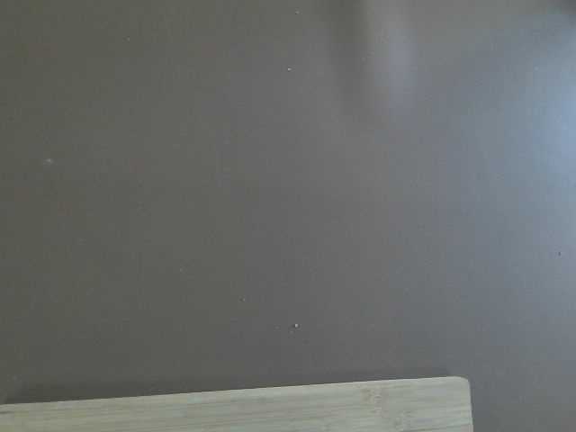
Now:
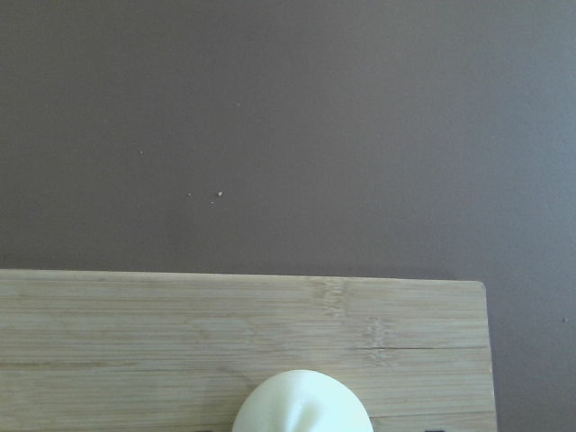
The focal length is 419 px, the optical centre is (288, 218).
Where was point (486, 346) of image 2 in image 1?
[470, 423]
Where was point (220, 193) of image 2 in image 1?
[296, 325]
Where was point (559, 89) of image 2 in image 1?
[516, 226]
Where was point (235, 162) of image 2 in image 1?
[304, 301]
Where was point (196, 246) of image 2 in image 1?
[282, 364]
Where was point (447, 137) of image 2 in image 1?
[442, 270]
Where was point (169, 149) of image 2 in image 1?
[261, 296]
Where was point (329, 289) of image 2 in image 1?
[373, 394]
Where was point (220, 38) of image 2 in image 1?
[290, 208]
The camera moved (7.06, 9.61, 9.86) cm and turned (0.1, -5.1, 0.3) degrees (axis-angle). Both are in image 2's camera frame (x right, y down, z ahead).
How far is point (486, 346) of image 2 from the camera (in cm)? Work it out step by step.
In image 1: (470, 423)
Lens distortion: small
Corrected for the turn = (470, 423) rotated by (-0.1, 5.1, -0.3) degrees = (518, 432)
Shift in y = 432 − 346 = 86 px
Pixels from centre = 432 − 218 = 214 px
Depth = (focal length × move down − pixels from centre × move ahead) / shift = (419 × 9.61 − 214 × 9.86) / 86 = (4026.59 − 2110.04) / 86 = 1916.55 / 86 = 22.3 cm
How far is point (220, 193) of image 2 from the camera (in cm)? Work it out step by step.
In image 1: (296, 325)
Lens distortion: small
Corrected for the turn = (296, 325) rotated by (-0.1, 5.1, -0.3) degrees = (334, 326)
Shift in y = 326 − 193 = 133 px
Pixels from centre = 326 − 218 = 108 px
Depth = (focal length × move down − pixels from centre × move ahead) / shift = (419 × 9.61 − 108 × 9.86) / 133 = (4026.59 − 1064.88) / 133 = 2961.71 / 133 = 22.3 cm
